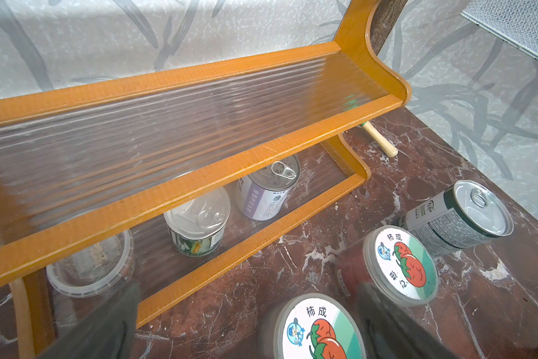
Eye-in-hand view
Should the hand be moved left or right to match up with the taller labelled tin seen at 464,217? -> Right
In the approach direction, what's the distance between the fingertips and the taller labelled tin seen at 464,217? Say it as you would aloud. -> Sixteen centimetres
